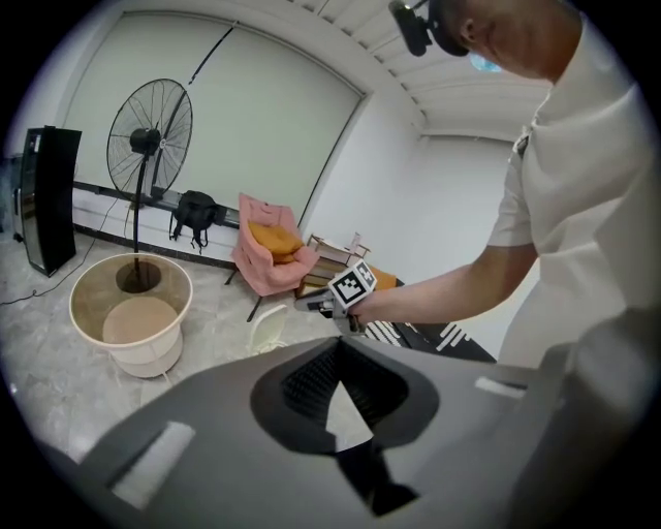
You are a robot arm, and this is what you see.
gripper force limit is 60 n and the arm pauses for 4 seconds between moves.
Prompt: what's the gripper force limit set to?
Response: it's set to 60 n.

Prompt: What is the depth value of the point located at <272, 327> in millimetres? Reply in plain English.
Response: The scene depth at the point located at <272, 327> is 586 millimetres.

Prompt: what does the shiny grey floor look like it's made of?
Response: it looks like polished marble or stone-look tile.

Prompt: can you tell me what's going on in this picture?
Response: a person in a white short-sleeved top is holding a device with a black and white marker cube in a bright room with a big standing fan, a pink chair and a round table.

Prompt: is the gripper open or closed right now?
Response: i can't tell for sure, since the gripper's jaws aren't clearly visible in this view.

